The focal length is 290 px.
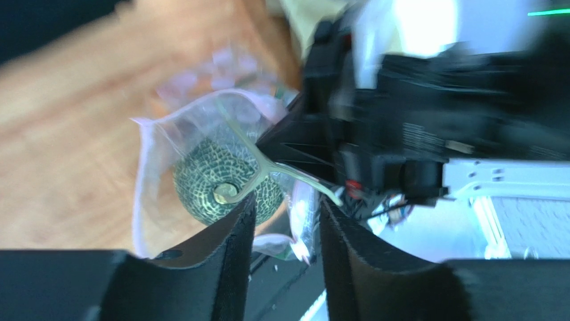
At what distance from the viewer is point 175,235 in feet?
1.187

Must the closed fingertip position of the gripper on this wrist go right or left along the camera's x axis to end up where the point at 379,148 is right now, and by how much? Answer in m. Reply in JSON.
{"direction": "right", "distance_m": 0.050}

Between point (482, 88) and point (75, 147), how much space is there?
365mm

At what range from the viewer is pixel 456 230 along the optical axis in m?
0.707

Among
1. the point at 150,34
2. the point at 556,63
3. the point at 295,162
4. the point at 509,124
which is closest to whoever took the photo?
the point at 556,63

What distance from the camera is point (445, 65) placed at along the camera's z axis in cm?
14.1

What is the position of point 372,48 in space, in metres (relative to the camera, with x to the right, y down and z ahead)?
(0.040, -0.056, 0.139)

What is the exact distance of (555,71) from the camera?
10.1 cm

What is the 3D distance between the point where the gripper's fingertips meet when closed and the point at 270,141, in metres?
0.074

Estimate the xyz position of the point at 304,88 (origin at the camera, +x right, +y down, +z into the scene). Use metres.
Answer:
(0.008, -0.038, 0.146)

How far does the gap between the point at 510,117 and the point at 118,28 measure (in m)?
0.386

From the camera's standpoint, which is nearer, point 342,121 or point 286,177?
point 342,121

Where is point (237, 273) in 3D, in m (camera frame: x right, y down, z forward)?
(-0.017, 0.035, 0.093)

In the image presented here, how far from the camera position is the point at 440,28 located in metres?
0.424

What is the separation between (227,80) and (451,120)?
328mm

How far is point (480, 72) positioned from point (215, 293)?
0.476ft

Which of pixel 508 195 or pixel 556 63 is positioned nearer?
pixel 556 63

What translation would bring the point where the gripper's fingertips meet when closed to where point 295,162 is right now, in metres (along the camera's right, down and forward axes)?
(0.006, -0.019, 0.073)

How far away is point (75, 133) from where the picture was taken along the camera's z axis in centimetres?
30.9

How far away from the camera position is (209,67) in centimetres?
39.0

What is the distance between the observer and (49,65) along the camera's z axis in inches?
11.72

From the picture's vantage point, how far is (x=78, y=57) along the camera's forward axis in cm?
31.1

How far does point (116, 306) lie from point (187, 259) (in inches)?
1.33

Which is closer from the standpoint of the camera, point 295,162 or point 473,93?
point 473,93

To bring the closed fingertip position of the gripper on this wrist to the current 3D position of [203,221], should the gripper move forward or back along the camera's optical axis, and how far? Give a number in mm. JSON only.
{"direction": "forward", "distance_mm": 135}

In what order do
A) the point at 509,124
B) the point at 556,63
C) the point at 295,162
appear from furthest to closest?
the point at 295,162
the point at 509,124
the point at 556,63

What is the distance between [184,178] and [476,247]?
2.600 ft
